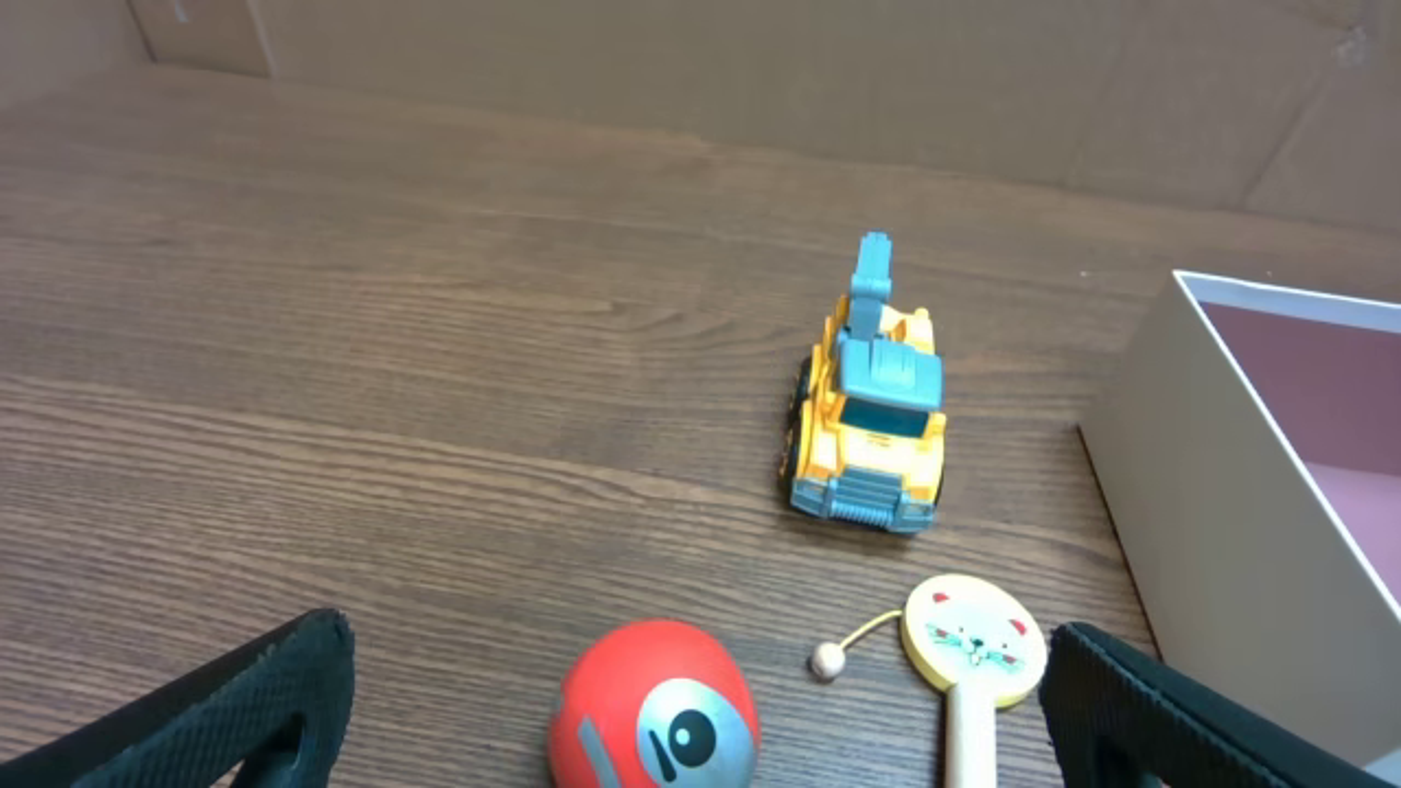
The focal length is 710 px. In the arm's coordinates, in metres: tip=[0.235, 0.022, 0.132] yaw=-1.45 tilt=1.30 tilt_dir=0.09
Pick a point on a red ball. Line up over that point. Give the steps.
Red ball: at (653, 705)
Spot straight below the gripper: below the image
Error right in the image ≈ -0.003 m
Error up in the image ≈ 0.033 m
Image right, in the arm's axes = (cos(yaw), sin(yaw)) = (cos(-1.45), sin(-1.45)) = (0.121, -0.993)
Image up, in the arm's axes = (-sin(yaw), cos(yaw)) = (0.993, 0.121)
Move = error right × image right + error up × image up = -0.003 × (0.121, -0.993) + 0.033 × (0.993, 0.121) = (0.032, 0.007) m
New position = tip + move = (0.235, 0.022) + (0.032, 0.007) = (0.267, 0.029) m
Distance to move = √(0.032² + 0.007²) = 0.033 m
Lined up already (within 0.02 m)? 0.033 ≥ 0.02, so no
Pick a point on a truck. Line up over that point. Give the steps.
Truck: at (874, 416)
Spot straight below the gripper: below the image
Error right in the image ≈ 0.074 m
Error up in the image ≈ 0.148 m
Image right, in the arm's axes = (cos(yaw), sin(yaw)) = (cos(-1.45), sin(-1.45)) = (0.121, -0.993)
Image up, in the arm's axes = (-sin(yaw), cos(yaw)) = (0.993, 0.121)
Move = error right × image right + error up × image up = 0.074 × (0.121, -0.993) + 0.148 × (0.993, 0.121) = (0.156, -0.056) m
New position = tip + move = (0.235, 0.022) + (0.156, -0.056) = (0.391, -0.034) m
Distance to move = √(0.156² + (-0.056)²) = 0.166 m
Lined up already (within 0.02 m)? 0.166 ≥ 0.02, so no
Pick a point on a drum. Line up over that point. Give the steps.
Drum: at (973, 642)
Spot straight below the gripper: below the image
Error right in the image ≈ 0.111 m
Error up in the image ≈ 0.082 m
Image right, in the arm's axes = (cos(yaw), sin(yaw)) = (cos(-1.45), sin(-1.45)) = (0.121, -0.993)
Image up, in the arm's axes = (-sin(yaw), cos(yaw)) = (0.993, 0.121)
Move = error right × image right + error up × image up = 0.111 × (0.121, -0.993) + 0.082 × (0.993, 0.121) = (0.095, -0.100) m
New position = tip + move = (0.235, 0.022) + (0.095, -0.100) = (0.330, -0.078) m
Distance to move = √(0.095² + (-0.100)²) = 0.138 m
Lined up already (within 0.02 m)? 0.138 ≥ 0.02, so no
